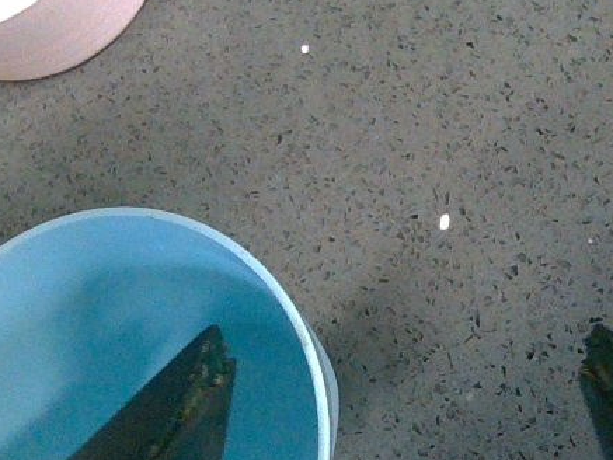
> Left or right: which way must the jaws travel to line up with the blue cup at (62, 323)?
Left.
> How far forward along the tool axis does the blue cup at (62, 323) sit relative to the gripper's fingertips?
About 1.9 centimetres.
